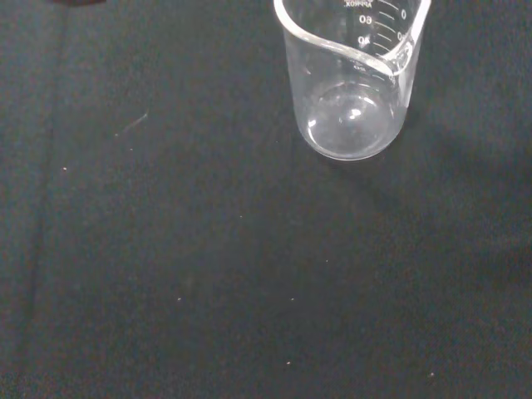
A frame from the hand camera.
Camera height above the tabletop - 205 millimeters
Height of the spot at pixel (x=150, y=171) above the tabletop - 0 millimeters
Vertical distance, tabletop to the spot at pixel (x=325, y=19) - 52 millimeters
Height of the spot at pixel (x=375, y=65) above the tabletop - 76 millimeters
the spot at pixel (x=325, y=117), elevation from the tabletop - 25 millimeters
